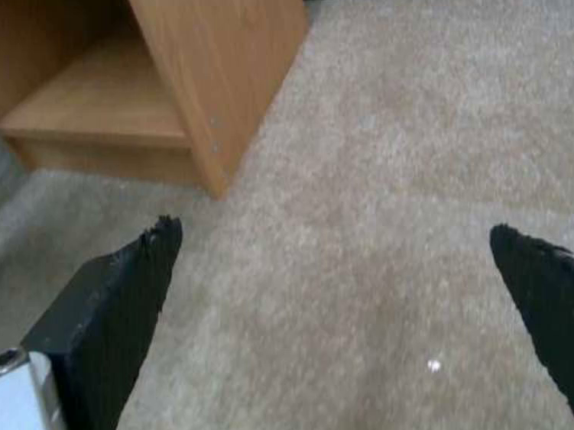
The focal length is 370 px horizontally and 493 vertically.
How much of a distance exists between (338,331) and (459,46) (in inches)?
13.79

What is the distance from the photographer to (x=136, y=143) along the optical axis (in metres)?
0.446

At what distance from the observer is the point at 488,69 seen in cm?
44.0

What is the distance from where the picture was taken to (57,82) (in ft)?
1.992

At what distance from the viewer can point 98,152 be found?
0.514m

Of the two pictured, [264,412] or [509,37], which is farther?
[509,37]

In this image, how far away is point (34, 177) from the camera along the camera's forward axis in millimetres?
598

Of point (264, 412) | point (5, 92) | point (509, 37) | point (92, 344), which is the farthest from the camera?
point (5, 92)

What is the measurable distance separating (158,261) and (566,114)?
1.376 feet

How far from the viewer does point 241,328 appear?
334mm

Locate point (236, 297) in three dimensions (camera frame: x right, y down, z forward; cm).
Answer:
(-4.7, 5.9, 35.4)

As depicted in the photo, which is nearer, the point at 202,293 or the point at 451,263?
the point at 451,263

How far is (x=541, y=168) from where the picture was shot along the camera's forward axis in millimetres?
336

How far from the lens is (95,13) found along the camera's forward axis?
68.8 centimetres

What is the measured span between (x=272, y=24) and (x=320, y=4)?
0.599 ft

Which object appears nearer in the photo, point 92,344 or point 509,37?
point 92,344

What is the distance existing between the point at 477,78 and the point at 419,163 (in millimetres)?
130

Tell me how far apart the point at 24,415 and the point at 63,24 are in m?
0.713

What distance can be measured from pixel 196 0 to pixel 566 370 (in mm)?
395

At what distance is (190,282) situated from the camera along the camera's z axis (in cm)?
38.2

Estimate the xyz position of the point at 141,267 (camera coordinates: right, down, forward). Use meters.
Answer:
(-0.038, 0.011, 0.099)

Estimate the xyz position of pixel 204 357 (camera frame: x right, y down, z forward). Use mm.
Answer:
(-72, 94, 327)

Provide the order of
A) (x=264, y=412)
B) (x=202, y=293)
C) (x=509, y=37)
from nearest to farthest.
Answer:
(x=264, y=412) < (x=202, y=293) < (x=509, y=37)
